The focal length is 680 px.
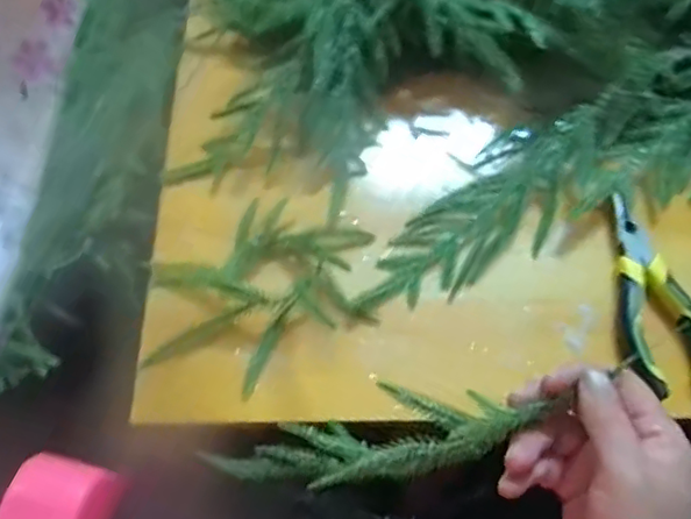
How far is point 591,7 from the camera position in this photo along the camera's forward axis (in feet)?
1.49

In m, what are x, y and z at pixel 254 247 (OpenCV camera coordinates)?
(-0.062, -0.008, 0.465)

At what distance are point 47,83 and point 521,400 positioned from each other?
26.6 centimetres

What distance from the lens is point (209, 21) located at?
56.5cm

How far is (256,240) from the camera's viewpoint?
1.533ft

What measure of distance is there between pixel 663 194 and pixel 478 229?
0.14m

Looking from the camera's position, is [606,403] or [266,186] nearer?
[606,403]

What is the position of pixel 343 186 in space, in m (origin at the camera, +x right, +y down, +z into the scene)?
(-0.001, -0.053, 0.497)

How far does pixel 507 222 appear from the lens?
0.48 m

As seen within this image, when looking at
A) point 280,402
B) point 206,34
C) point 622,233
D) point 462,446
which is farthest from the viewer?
point 206,34

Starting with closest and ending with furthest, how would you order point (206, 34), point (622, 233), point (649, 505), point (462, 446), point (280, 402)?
point (649, 505) → point (462, 446) → point (280, 402) → point (622, 233) → point (206, 34)

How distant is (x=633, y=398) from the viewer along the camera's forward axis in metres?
0.34

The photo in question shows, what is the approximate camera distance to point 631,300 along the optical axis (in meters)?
0.44

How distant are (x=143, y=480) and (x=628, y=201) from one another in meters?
0.39

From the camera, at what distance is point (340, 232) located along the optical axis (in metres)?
0.48

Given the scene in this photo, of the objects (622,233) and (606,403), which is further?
(622,233)

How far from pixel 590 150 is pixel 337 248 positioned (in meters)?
0.20

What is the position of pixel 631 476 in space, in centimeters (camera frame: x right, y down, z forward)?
(12.9, 9.8, 30.7)

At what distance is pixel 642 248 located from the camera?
1.522 feet

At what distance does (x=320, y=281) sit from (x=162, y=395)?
12.4 cm

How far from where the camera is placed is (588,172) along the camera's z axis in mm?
496

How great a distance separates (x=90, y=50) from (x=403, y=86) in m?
0.40
